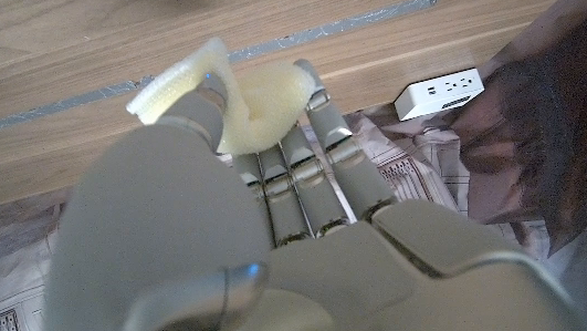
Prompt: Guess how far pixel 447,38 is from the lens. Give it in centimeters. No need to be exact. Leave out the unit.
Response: 41

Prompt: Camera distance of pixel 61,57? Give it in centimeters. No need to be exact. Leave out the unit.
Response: 24

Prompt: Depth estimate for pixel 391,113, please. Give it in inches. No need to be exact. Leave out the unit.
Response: 23

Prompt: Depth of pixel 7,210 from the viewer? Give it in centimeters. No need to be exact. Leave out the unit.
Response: 52

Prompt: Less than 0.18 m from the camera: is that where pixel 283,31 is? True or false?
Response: false

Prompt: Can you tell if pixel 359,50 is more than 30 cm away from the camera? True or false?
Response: true

